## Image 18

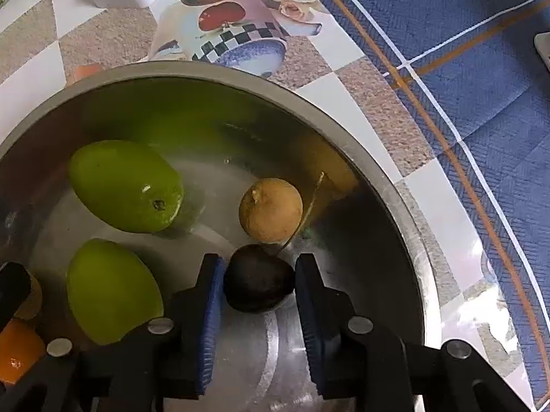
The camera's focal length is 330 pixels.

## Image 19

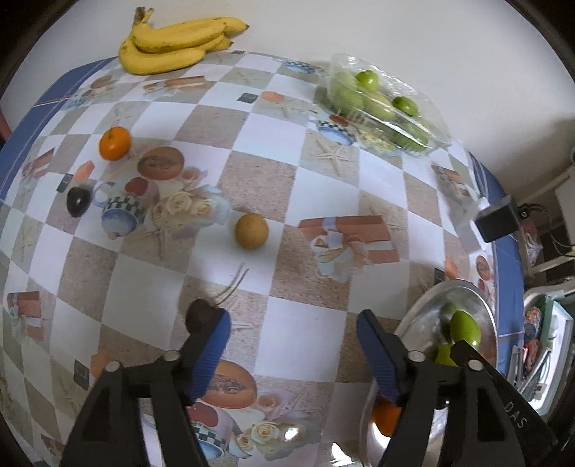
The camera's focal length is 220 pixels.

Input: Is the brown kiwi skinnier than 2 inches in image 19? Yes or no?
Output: Yes.
